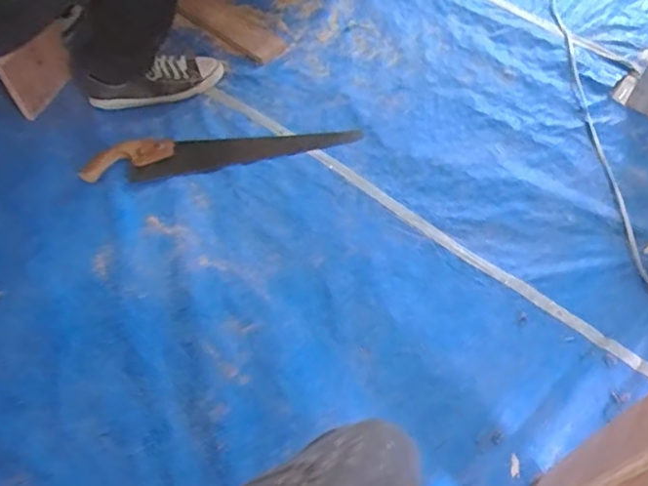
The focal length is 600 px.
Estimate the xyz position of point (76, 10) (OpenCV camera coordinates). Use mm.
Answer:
(-503, -474, 1241)

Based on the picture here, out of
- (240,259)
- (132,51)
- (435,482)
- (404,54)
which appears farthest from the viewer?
(404,54)

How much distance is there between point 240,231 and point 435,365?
437 mm

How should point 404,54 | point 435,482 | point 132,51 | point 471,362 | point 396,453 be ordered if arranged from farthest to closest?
1. point 404,54
2. point 132,51
3. point 471,362
4. point 435,482
5. point 396,453

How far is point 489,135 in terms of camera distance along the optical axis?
126.0 centimetres

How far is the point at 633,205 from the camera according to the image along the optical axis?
3.787 feet

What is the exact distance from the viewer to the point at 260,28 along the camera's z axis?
1.454m

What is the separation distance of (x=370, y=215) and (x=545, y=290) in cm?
35.1

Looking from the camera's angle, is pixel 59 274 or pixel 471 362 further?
pixel 59 274

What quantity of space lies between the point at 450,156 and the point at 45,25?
840 mm

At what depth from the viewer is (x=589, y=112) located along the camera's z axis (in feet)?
4.141

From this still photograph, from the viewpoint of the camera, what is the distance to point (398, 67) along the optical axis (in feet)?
4.474

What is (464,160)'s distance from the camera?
1.211 meters

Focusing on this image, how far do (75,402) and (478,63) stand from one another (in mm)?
1075

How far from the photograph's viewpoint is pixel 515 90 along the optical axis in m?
1.319

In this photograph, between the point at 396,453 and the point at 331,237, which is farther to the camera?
the point at 331,237

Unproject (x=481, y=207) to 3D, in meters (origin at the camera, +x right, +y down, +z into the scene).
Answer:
(0.306, -0.069, 1.147)

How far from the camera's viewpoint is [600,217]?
3.718 ft

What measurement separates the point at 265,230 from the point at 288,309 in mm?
165

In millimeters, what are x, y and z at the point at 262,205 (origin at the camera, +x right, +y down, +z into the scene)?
(-122, -74, 1189)

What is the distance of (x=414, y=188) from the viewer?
1166mm

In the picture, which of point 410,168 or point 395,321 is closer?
point 395,321

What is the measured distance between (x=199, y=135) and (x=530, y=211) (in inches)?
27.97
